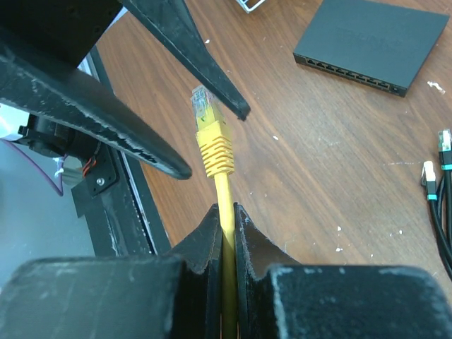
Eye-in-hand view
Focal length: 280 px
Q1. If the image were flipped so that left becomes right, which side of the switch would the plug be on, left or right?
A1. right

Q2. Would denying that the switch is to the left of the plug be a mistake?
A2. no

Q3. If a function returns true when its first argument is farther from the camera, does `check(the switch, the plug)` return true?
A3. yes

